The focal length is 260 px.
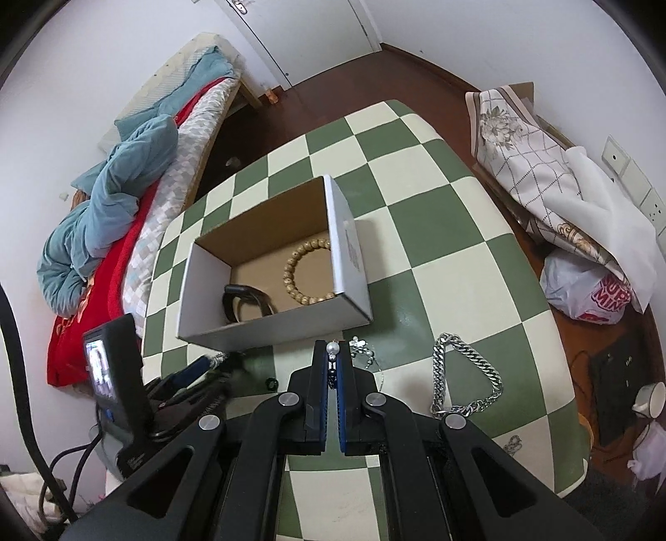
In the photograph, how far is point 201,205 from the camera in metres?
0.46

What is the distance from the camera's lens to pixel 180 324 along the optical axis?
227 mm

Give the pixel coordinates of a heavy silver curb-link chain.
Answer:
[466,375]

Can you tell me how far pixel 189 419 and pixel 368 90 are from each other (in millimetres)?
1709

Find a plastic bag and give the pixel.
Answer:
(583,291)

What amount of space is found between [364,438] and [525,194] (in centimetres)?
62.9

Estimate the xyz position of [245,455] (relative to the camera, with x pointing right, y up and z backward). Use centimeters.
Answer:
(-2.1, -4.3, -5.1)

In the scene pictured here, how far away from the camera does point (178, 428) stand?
13.3cm

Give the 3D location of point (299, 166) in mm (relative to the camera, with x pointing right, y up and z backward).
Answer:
(-49, 178, -362)

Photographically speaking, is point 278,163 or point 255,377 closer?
point 255,377

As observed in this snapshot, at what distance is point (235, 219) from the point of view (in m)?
0.26

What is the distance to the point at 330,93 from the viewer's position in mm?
1410

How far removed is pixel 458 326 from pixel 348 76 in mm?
2011

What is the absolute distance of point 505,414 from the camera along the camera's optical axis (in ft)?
0.47

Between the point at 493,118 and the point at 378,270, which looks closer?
the point at 378,270

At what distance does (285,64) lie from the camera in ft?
5.05

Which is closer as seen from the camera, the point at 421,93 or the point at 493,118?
the point at 493,118

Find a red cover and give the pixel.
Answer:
[79,316]

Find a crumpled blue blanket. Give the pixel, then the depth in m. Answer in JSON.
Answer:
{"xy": [125, 196], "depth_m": 0.500}

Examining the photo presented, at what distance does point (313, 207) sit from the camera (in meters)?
0.25

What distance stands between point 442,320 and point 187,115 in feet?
5.00
